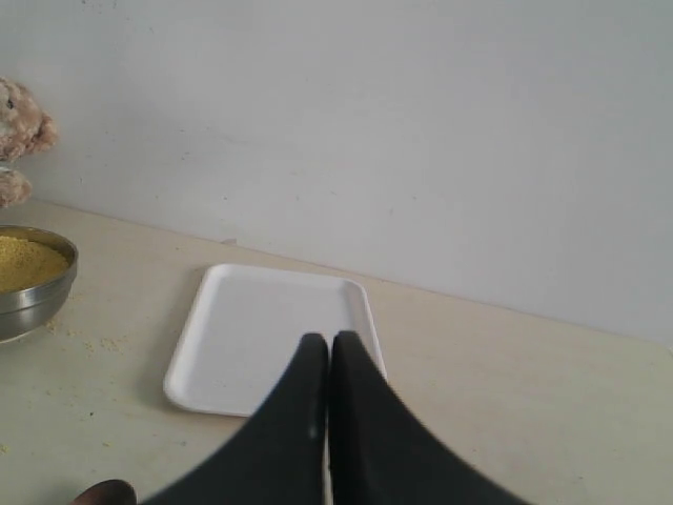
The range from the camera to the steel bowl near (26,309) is 433 millimetres.
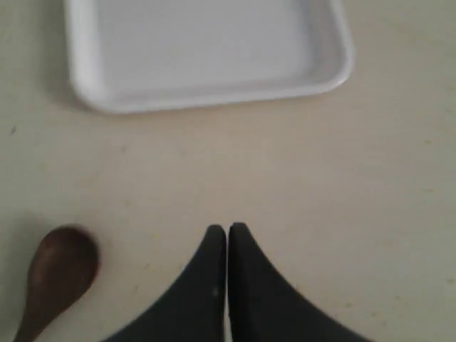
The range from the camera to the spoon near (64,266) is 206 millimetres.
